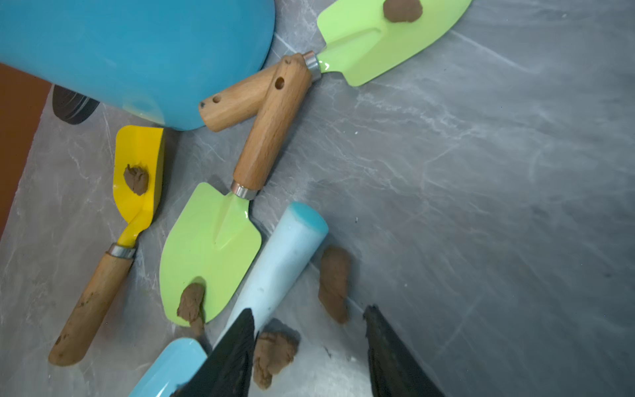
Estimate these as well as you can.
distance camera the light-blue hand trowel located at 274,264 Roughly 121 mm.
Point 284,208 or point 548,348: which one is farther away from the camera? Looks like point 284,208.
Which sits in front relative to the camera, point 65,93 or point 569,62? Point 569,62 is nearer.
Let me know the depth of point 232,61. It's roughly 159 mm from the lens.
